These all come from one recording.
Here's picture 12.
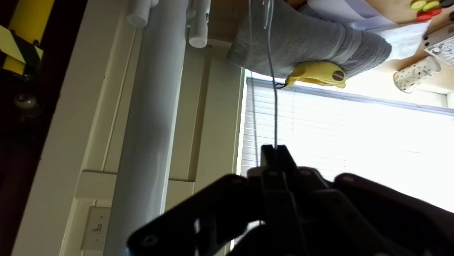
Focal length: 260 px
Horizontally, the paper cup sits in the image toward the right.
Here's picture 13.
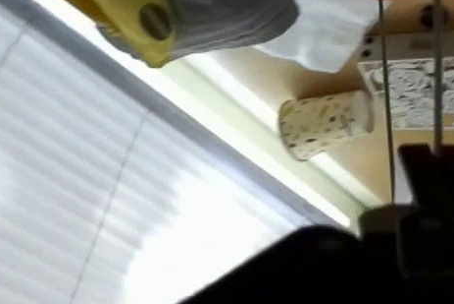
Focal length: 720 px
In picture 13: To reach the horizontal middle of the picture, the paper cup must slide left.
